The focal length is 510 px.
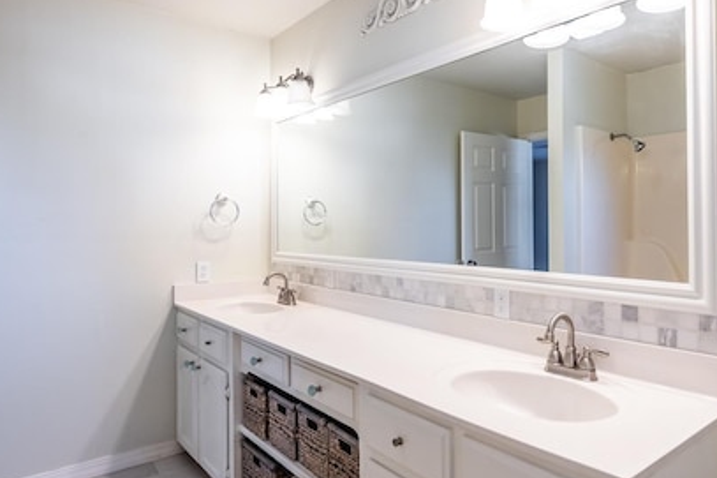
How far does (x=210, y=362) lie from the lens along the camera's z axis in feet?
8.00

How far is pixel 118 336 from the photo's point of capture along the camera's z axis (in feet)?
9.16

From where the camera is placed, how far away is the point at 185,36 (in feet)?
9.58

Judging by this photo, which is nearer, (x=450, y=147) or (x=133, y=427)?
(x=450, y=147)

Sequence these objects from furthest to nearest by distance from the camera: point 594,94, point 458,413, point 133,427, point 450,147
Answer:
point 133,427 > point 450,147 > point 594,94 > point 458,413

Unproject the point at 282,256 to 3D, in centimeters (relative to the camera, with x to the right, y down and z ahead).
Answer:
(-42, 10, 307)

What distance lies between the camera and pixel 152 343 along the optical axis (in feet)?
9.44

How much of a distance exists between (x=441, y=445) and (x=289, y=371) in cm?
79

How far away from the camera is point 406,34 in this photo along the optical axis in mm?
2107

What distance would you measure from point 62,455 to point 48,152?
144 cm

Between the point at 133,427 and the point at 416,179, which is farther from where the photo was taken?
the point at 133,427

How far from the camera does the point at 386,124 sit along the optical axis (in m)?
2.31

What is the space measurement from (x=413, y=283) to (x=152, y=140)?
5.40ft

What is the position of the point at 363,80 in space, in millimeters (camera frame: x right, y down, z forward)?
(36, -739, 2375)

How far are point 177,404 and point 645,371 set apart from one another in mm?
2431

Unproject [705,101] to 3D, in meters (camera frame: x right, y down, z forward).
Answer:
(0.86, -0.34, 1.15)

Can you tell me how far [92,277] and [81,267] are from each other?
0.07 m

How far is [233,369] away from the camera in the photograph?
221cm

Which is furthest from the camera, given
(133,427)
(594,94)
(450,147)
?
(133,427)

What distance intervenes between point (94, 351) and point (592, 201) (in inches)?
96.7

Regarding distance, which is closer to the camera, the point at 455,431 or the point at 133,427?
the point at 455,431

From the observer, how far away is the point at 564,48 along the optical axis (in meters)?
1.51

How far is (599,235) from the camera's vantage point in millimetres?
1434
